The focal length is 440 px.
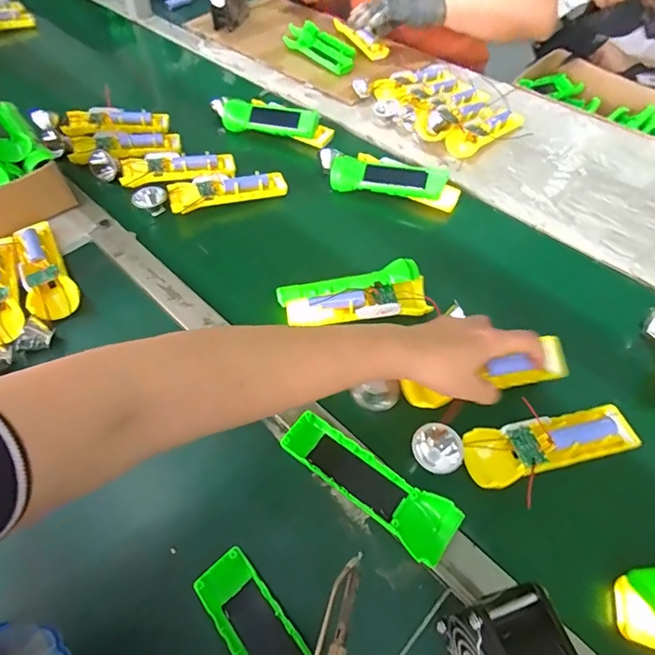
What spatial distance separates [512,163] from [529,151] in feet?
0.149

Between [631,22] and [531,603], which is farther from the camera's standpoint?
[631,22]

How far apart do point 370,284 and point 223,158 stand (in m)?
0.349

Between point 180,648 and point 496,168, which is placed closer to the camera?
point 180,648

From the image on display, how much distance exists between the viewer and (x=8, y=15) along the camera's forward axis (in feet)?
3.332

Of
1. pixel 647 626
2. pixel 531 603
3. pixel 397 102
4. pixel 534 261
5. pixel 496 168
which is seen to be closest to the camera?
pixel 531 603

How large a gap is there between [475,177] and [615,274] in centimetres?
23.8

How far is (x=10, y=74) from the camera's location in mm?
1149

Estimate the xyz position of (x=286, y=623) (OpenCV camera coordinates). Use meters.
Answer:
(-0.031, 0.218, 0.323)

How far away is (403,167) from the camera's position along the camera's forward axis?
2.064 feet

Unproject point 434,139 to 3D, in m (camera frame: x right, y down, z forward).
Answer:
(0.169, -0.299, 0.695)

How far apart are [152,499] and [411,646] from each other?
0.233 meters

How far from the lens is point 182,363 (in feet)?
0.878

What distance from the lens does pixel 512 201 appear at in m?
0.636

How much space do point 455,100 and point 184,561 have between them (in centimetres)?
78.1

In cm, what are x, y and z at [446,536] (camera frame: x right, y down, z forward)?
(9.7, 17.1, 35.9)

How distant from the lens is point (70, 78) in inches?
48.70

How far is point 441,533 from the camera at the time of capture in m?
0.361

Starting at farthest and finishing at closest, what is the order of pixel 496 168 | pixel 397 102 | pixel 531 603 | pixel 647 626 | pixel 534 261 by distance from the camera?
pixel 397 102
pixel 496 168
pixel 534 261
pixel 647 626
pixel 531 603

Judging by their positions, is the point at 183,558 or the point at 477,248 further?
the point at 477,248

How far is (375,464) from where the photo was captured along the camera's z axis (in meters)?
0.389

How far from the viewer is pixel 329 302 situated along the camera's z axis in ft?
1.603

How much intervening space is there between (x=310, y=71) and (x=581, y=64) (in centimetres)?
57.9
